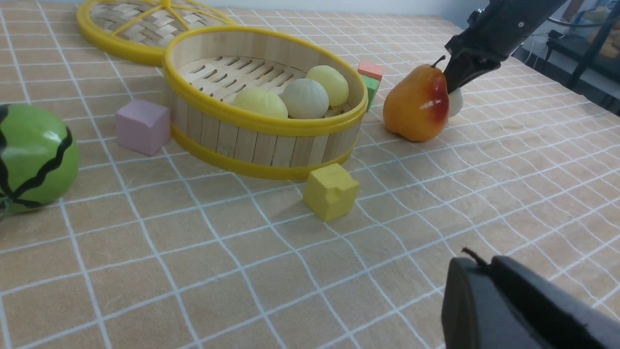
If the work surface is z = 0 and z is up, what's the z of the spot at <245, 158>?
Approx. 0.7in.
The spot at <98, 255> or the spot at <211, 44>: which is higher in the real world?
The spot at <211, 44>.
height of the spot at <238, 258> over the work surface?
Approx. 0.0in.
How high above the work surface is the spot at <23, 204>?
Approx. 0.9in.
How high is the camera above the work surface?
Approx. 10.0in.
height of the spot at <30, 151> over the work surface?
Approx. 2.4in.
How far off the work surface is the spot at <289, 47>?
Approx. 2.2in.
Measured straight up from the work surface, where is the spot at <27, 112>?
Approx. 2.9in.
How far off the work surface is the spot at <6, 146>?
Approx. 2.6in.
